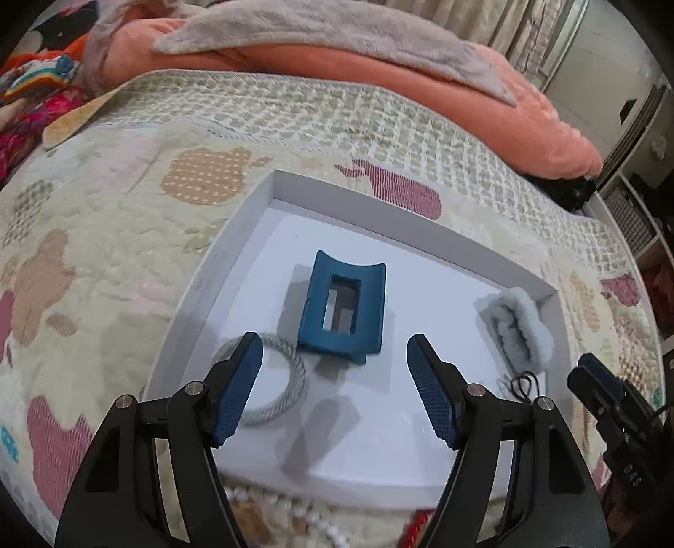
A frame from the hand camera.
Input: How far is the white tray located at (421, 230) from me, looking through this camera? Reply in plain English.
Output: It's about 221 mm away.
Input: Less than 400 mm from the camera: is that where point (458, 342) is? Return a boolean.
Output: true
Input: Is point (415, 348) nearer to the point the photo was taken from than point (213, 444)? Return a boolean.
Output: false
